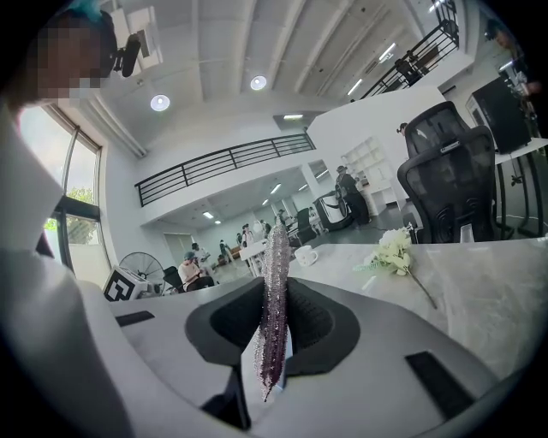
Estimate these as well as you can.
Input: the depth at the spot seen at (274, 298)? Answer in a sentence.
Output: Looking through the camera, the spot seen at (274, 298) is about 9 centimetres away.
Input: Which has the lower depth value, the spot at pixel (376, 282) or the spot at pixel (275, 156)? Answer in a sentence.
Output: Measured from the camera, the closer of the spot at pixel (376, 282) and the spot at pixel (275, 156) is the spot at pixel (376, 282).
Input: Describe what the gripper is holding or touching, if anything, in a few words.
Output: a long, bumpy, purple and whitish object
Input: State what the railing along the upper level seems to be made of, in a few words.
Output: black painted metal
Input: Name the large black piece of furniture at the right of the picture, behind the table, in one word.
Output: chair
